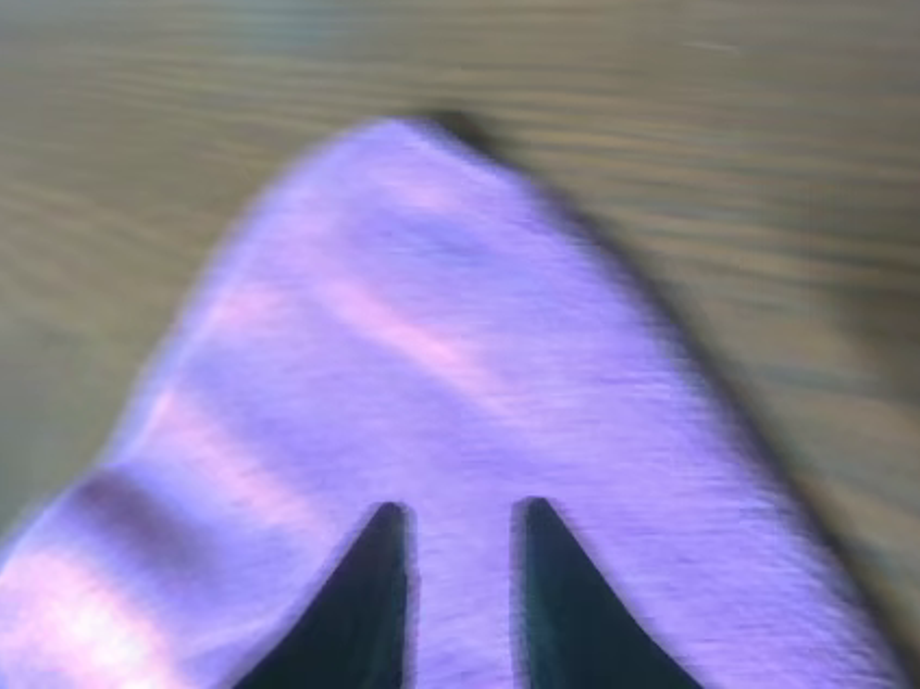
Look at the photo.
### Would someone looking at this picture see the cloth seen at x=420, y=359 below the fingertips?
no

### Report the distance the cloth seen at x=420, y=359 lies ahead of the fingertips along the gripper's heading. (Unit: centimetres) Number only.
12.3

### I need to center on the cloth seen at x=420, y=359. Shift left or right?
left

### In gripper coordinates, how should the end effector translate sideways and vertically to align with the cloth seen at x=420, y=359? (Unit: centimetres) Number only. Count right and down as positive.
[-1.1, 4.0]

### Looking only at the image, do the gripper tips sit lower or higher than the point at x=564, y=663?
higher

